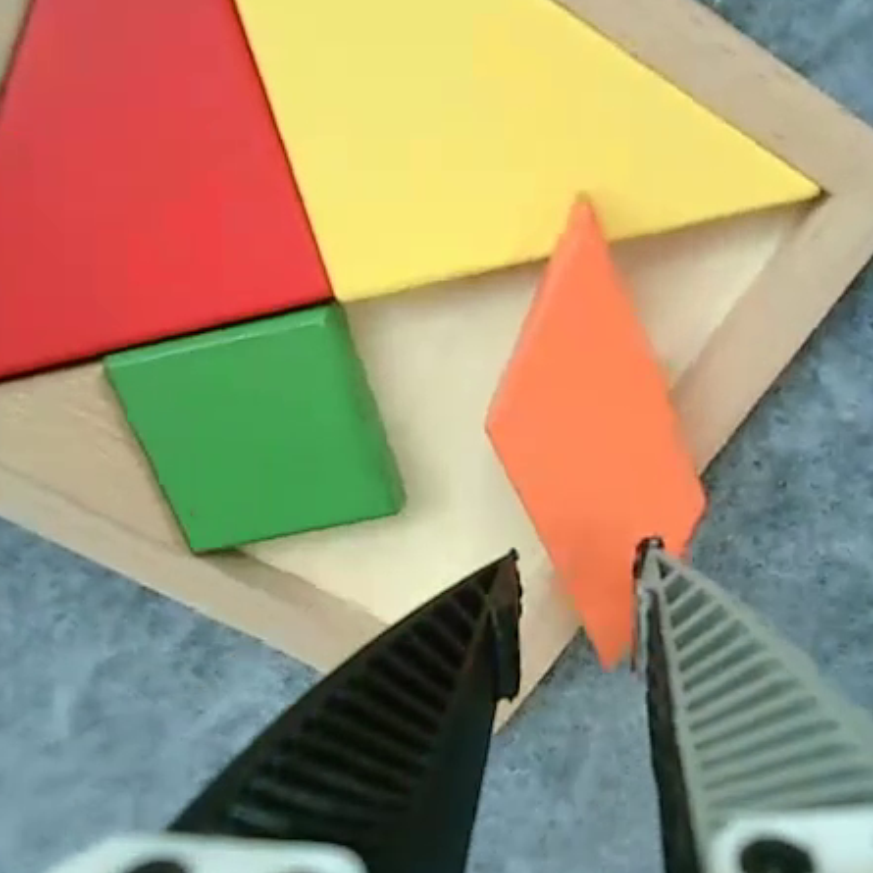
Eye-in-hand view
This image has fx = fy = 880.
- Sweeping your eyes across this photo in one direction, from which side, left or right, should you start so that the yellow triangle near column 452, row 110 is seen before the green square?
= right
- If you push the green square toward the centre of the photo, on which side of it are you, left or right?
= left
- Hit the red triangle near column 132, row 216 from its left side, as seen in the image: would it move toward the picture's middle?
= yes
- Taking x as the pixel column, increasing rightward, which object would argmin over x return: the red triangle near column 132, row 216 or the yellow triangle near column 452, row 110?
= the red triangle
